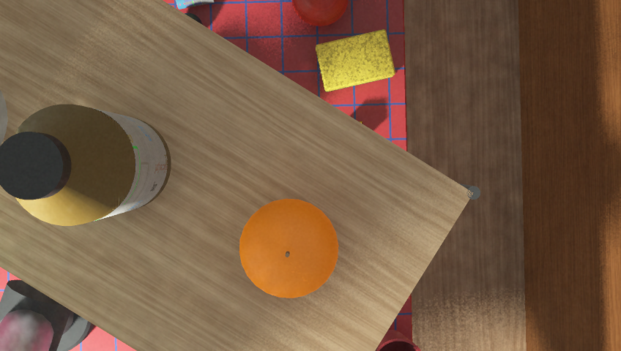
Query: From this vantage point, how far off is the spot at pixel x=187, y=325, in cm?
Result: 55.4cm
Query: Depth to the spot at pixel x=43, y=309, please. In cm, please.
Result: 100.3cm
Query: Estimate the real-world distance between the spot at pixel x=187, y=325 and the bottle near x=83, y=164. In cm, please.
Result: 19.5cm
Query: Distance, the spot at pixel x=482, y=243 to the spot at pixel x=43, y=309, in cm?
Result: 119.1cm
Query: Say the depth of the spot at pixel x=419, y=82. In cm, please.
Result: 194.2cm
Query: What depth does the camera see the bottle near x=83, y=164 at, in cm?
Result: 39.1cm
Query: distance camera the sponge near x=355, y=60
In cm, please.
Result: 111.7cm
